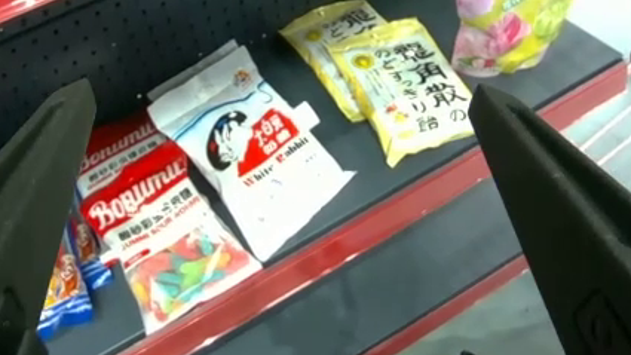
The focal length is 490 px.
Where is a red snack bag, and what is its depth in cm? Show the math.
Location: (184, 259)
Edges: (125, 168), (204, 300)
Apparent size = √((204 − 125)² + (300 − 168)²) = 154 px
Actual size ≈ 16.5 cm
Depth = focal length × actual size / apparent size = 490 × 16.5 / 154 = 52.5 cm
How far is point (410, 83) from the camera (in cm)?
58.1
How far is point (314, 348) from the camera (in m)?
0.813
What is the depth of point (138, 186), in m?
0.523
